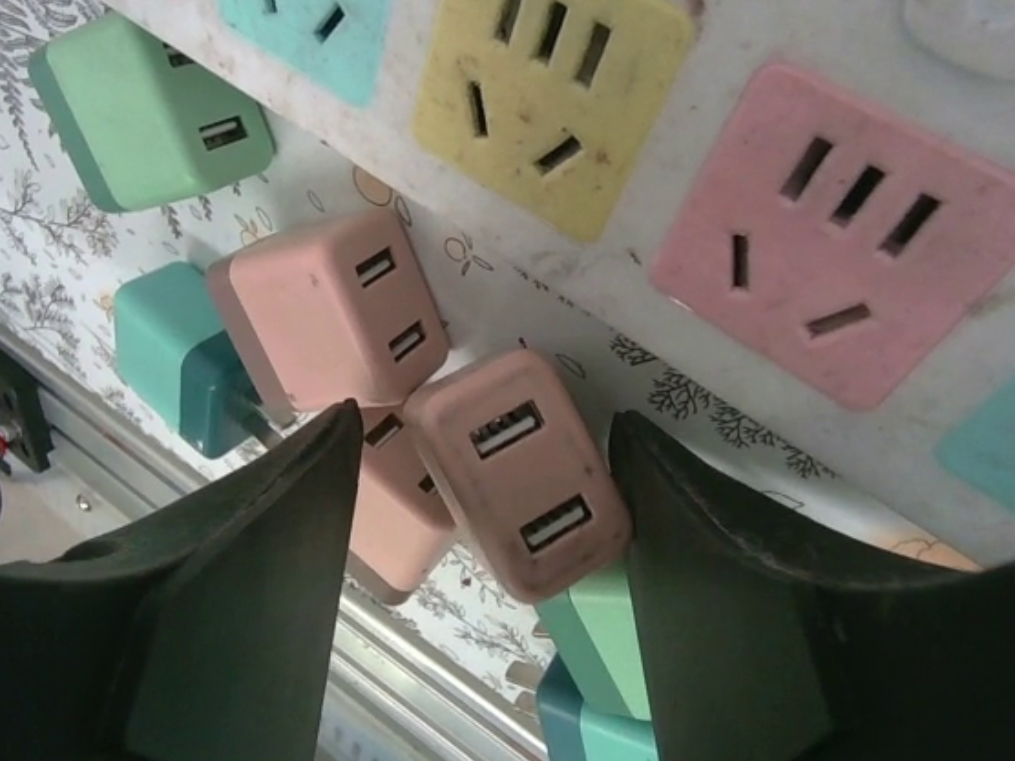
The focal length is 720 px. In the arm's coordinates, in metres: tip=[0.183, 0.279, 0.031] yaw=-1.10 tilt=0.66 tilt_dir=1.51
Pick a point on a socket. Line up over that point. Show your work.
Socket: pixel (849, 243)
Going straight down, the gripper lands at: (484, 423)
Gap right in the image ~ 0.059 m
Gap up in the image ~ 0.060 m
Image right, in the arm's axes = (cos(yaw), sin(yaw)) = (cos(-1.10), sin(-1.10)) = (0.454, -0.891)
Image up, in the arm's axes = (-sin(yaw), cos(yaw)) = (0.891, 0.454)
Move = gap right * image right + gap up * image up = 0.059 * (0.454, -0.891) + 0.060 * (0.891, 0.454) = (0.080, -0.025) m
Goal = tip + move = (0.183, 0.279) + (0.080, -0.025) = (0.263, 0.254) m
Length of the move = sqrt(0.080**2 + (-0.025)**2) = 0.084 m
Lined up before the move (within 0.02 m)? 0.084 >= 0.02, so no
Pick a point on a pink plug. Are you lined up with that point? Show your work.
Pink plug: pixel (517, 479)
Going straight down, the gripper lands at: (484, 423)
Gap right in the image ~ 0.017 m
Gap up in the image ~ 0.006 m (as if seen from straight overhead; perspective puts the point's pixel below the landing spot)
Image right, in the arm's axes = (cos(yaw), sin(yaw)) = (cos(-1.10), sin(-1.10)) = (0.454, -0.891)
Image up, in the arm's axes = (-sin(yaw), cos(yaw)) = (0.891, 0.454)
Move = gap right * image right + gap up * image up = 0.017 * (0.454, -0.891) + 0.006 * (0.891, 0.454) = (0.013, -0.012) m
Goal = tip + move = (0.183, 0.279) + (0.013, -0.012) = (0.196, 0.267) m
Length of the move = sqrt(0.013**2 + (-0.012)**2) = 0.018 m
Lined up (within 0.02 m)? 0.018 < 0.02, so yes
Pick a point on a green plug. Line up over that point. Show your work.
Green plug: pixel (143, 114)
Going straight down, the gripper lands at: (484, 423)
Gap right in the image ~ -0.080 m
Gap up in the image ~ 0.054 m
Image right, in the arm's axes = (cos(yaw), sin(yaw)) = (cos(-1.10), sin(-1.10)) = (0.454, -0.891)
Image up, in the arm's axes = (-sin(yaw), cos(yaw)) = (0.891, 0.454)
Move = gap right * image right + gap up * image up = -0.080 * (0.454, -0.891) + 0.054 * (0.891, 0.454) = (0.012, 0.096) m
Goal = tip + move = (0.183, 0.279) + (0.012, 0.096) = (0.195, 0.375) m
Length of the move = sqrt(0.012**2 + 0.096**2) = 0.097 m
Lined up before the move (within 0.02 m)? 0.097 >= 0.02, so no
